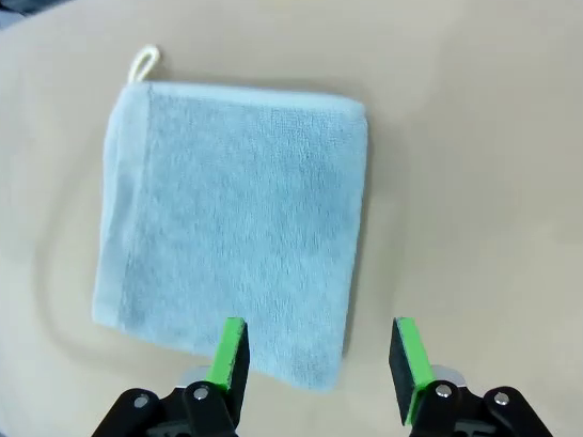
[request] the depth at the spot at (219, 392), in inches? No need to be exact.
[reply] Approx. 4 inches
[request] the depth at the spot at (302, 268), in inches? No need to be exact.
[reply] Approx. 9 inches
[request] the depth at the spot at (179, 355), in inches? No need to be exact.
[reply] Approx. 11 inches
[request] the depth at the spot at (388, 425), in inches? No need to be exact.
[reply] Approx. 10 inches
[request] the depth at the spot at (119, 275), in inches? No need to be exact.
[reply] Approx. 11 inches
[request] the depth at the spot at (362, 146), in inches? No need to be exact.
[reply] Approx. 8 inches
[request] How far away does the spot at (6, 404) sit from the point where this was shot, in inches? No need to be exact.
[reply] Approx. 17 inches
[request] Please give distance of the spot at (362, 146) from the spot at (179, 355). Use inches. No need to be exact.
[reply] Approx. 8 inches
